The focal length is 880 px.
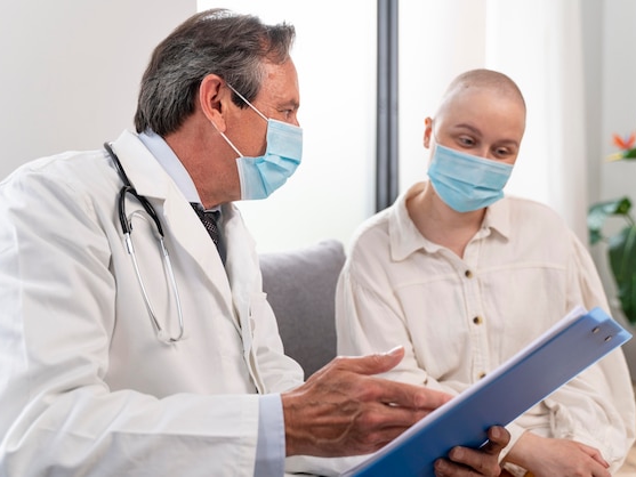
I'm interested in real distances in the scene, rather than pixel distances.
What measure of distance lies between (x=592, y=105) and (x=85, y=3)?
11.8 ft

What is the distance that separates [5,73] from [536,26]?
2.86m

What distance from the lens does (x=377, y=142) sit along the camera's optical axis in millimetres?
4073

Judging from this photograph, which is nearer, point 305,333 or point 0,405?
point 0,405

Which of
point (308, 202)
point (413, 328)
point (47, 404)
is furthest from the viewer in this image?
point (308, 202)

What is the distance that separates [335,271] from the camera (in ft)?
8.00

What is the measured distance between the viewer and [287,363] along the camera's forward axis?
5.60 ft

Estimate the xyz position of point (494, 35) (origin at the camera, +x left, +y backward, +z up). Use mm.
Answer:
(-818, -4062, 937)

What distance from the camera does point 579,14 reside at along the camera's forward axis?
434cm

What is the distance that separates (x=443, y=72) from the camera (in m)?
4.16

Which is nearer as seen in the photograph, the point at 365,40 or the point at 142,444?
the point at 142,444

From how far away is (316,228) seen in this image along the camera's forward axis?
12.5 ft

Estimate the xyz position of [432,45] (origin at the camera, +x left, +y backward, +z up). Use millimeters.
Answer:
(-537, -4138, 911)

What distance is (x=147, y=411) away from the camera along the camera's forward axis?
44.6 inches

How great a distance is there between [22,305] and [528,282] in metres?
1.18

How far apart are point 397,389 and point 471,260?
2.77ft

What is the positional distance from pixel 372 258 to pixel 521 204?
1.30 feet

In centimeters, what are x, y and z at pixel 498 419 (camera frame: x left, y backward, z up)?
(-26, -125, -26)

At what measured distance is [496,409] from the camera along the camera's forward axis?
120 cm

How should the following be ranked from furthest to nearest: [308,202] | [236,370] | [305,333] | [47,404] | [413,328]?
1. [308,202]
2. [305,333]
3. [413,328]
4. [236,370]
5. [47,404]

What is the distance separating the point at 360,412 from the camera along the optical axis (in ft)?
3.68

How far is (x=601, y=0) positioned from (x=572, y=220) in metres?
1.46

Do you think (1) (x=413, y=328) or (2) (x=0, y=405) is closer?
(2) (x=0, y=405)
